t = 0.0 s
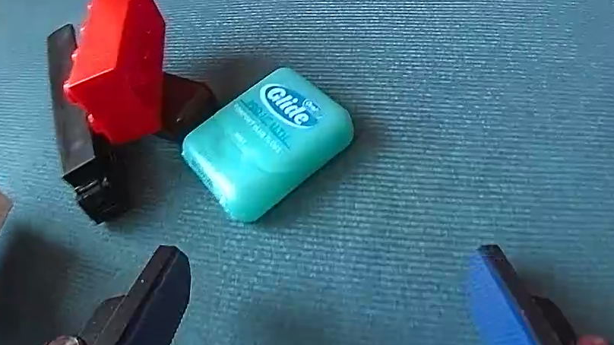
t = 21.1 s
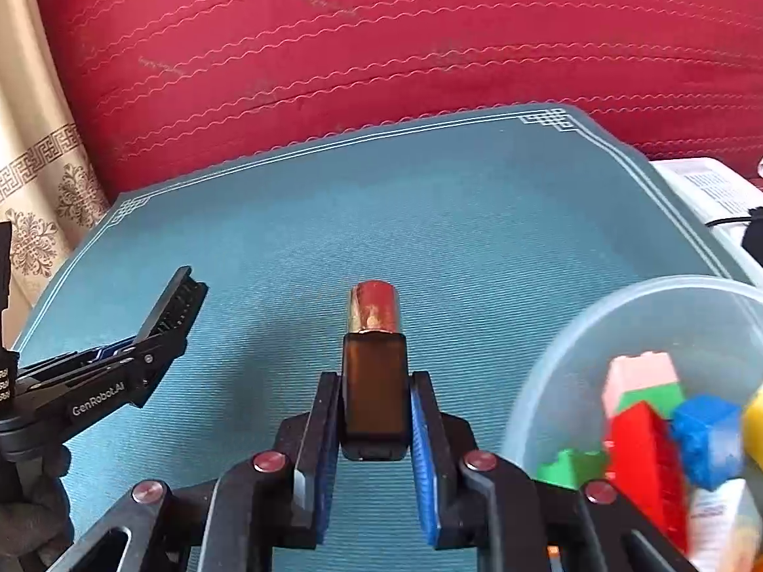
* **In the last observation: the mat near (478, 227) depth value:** 32.8 cm
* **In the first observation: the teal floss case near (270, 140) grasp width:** 4.9 cm
